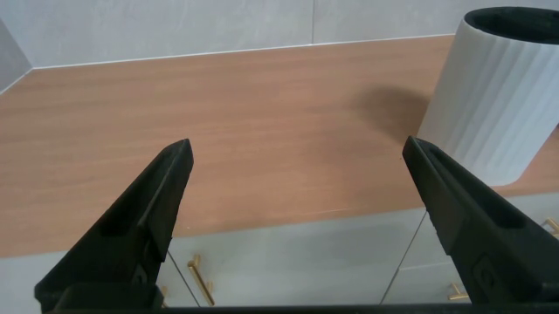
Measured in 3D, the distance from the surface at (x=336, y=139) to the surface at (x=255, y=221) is 21.3 cm.
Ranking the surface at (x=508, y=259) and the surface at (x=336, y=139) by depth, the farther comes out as the surface at (x=336, y=139).
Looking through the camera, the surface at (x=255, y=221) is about 37.8 cm away.
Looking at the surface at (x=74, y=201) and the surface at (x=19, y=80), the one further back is the surface at (x=19, y=80).
